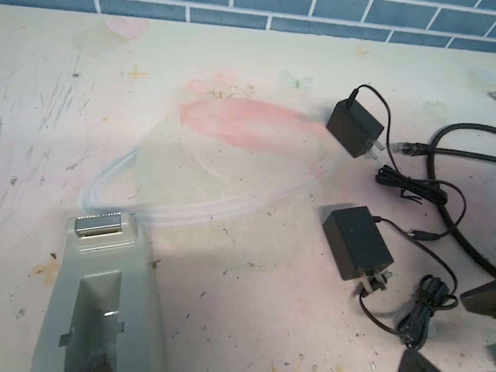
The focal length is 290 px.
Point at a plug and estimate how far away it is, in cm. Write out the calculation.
Position in the image: (356, 129)
Opposite edges: (336, 104), (371, 147)
Size in pixels = sqrt((371 - 336)^2 + (147 - 104)^2) = 55 px
Actual size: about 5.7 cm
Depth = focal length * actual size / size in pixels = 290 * 5.7 / 55 = 30.1 cm
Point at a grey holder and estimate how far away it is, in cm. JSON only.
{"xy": [104, 307], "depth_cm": 17.4}
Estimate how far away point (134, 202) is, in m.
0.245
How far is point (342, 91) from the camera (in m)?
0.380
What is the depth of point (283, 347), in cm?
20.3
